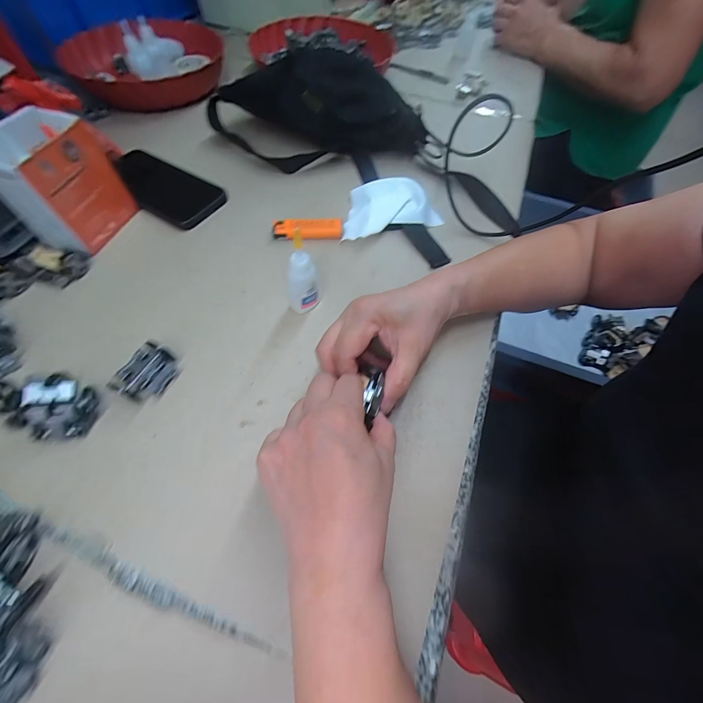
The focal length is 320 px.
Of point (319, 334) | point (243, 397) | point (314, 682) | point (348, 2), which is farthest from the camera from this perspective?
point (348, 2)

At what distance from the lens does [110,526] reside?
223 mm

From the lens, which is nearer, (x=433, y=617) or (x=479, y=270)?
(x=433, y=617)

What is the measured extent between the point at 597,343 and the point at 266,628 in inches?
26.82

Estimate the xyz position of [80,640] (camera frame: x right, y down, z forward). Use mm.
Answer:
(-165, 176, 194)

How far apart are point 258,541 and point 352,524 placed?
0.328 ft

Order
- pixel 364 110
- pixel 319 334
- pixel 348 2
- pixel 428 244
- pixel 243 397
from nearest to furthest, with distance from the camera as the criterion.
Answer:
1. pixel 243 397
2. pixel 319 334
3. pixel 428 244
4. pixel 364 110
5. pixel 348 2

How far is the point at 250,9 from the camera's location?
75.0 centimetres

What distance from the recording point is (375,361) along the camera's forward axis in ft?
0.935

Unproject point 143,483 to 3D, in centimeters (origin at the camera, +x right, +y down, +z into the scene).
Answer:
(-15.7, 10.0, 24.0)

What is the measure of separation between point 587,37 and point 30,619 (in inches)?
40.15

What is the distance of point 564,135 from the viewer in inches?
26.41

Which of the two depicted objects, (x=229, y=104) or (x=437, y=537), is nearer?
(x=437, y=537)

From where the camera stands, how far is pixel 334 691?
13.7 centimetres

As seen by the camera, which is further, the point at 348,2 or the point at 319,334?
the point at 348,2

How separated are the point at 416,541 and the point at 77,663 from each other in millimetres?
218

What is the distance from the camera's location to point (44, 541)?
8.58 inches

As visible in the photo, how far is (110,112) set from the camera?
496 mm

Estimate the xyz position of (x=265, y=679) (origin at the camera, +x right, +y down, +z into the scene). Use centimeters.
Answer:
(-5.0, 19.2, 18.6)

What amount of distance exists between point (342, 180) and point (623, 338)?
56.3cm

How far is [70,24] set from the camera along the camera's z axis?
57.1 cm

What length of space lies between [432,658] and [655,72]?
824 mm

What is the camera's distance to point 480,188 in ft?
1.351
